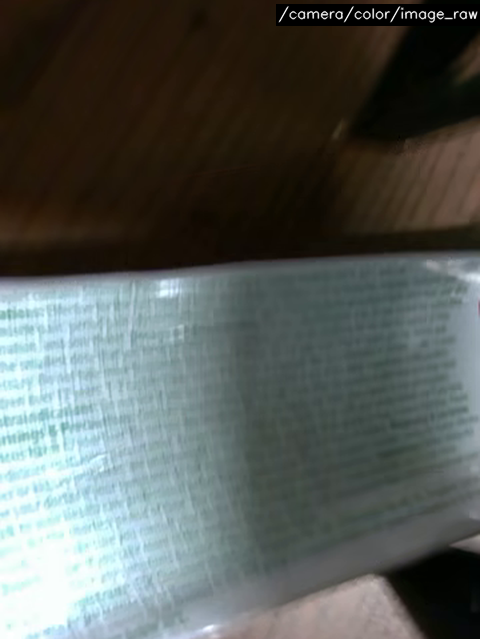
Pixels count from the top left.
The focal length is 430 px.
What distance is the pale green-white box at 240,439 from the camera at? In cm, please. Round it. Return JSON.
{"estimate_cm": 8}
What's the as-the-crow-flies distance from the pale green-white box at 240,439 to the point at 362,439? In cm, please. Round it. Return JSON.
{"estimate_cm": 3}
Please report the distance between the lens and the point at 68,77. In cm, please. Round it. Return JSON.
{"estimate_cm": 8}
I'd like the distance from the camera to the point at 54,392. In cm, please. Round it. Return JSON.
{"estimate_cm": 7}
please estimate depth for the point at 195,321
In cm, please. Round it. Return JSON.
{"estimate_cm": 8}
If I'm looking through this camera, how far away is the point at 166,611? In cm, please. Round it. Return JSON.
{"estimate_cm": 7}
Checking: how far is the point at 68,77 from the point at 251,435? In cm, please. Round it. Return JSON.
{"estimate_cm": 7}
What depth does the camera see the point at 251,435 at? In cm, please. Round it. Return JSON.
{"estimate_cm": 8}
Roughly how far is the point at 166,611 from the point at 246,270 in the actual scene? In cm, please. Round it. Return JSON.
{"estimate_cm": 6}
